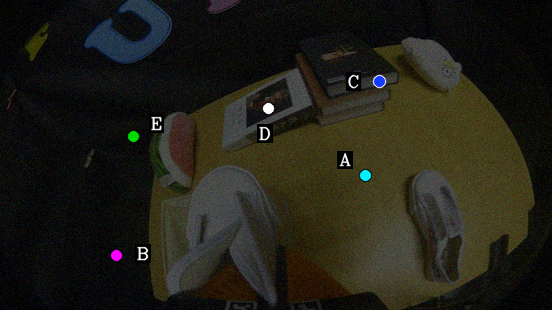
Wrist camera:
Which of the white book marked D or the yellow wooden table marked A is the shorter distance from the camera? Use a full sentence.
Looking at the white book marked D and the yellow wooden table marked A, what sits nearer the lens is the yellow wooden table.

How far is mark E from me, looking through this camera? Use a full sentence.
The distance from the camera to mark E is 29.4 inches.

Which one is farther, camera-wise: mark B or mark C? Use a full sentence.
In terms of distance to the camera, between mark B and mark C the larger belongs to mark B.

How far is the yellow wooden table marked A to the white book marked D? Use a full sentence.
The segment joining the yellow wooden table marked A and the white book marked D has a length of 11.4 inches.

